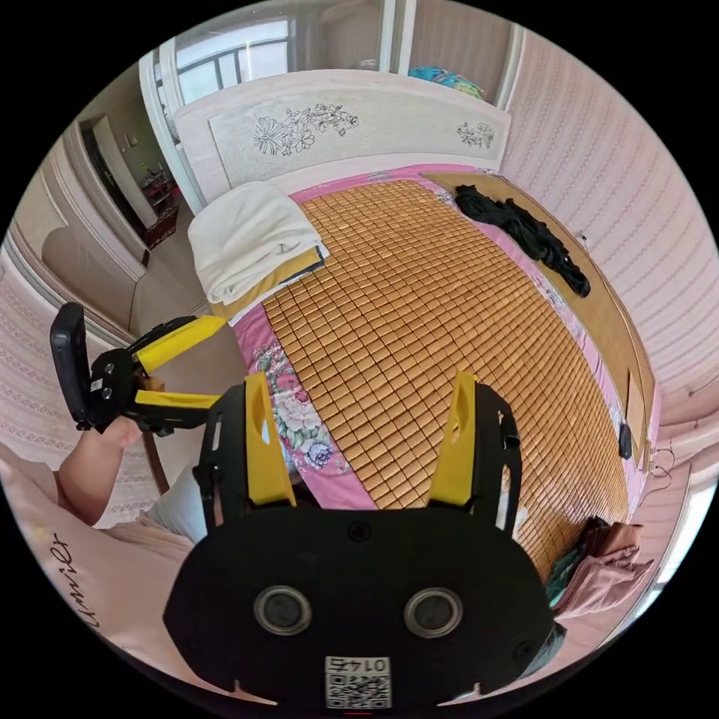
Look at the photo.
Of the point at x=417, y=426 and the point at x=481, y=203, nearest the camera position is the point at x=417, y=426.
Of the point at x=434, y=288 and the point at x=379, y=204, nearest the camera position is the point at x=434, y=288.
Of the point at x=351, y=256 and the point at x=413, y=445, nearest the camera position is the point at x=413, y=445.
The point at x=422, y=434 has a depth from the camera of 45cm.
